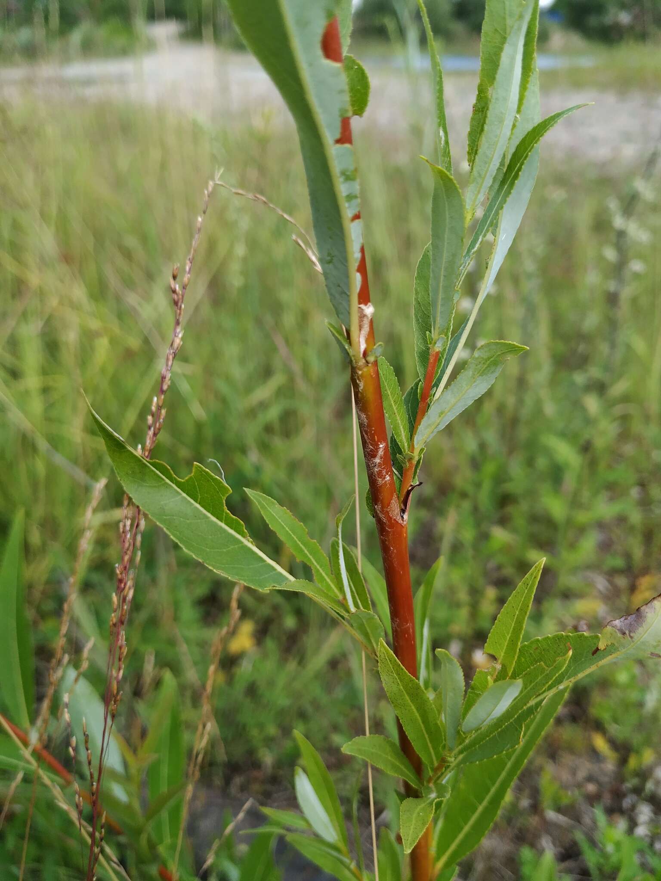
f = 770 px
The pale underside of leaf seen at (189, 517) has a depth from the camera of 194 mm.
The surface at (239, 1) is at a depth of 128 mm.
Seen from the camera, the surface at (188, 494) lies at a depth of 195 mm.
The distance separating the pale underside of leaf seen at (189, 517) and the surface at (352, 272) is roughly 76 mm.
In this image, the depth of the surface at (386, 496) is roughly 183 mm.
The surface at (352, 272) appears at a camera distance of 157 mm.
